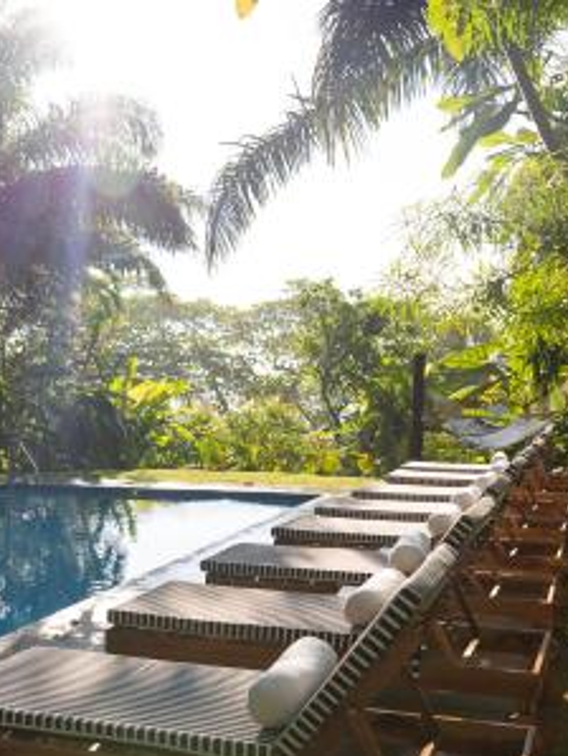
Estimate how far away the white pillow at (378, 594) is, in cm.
349.5
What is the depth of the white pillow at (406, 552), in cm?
405.9
